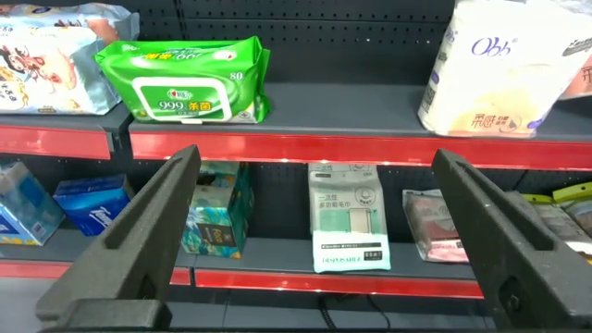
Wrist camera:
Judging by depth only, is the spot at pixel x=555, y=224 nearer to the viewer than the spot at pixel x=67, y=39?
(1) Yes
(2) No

(2) No

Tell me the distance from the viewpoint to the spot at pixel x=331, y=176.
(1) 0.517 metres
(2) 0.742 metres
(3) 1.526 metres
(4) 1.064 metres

(2) 0.742 metres

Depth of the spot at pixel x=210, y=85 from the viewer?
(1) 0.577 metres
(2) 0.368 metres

(2) 0.368 metres

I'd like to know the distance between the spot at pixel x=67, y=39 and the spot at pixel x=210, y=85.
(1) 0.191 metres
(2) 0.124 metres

(1) 0.191 metres

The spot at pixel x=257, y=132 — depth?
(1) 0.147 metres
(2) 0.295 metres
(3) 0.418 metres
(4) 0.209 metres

(3) 0.418 metres

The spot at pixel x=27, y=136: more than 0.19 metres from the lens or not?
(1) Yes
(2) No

(1) Yes

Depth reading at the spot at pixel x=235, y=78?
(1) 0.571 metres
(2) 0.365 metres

(2) 0.365 metres

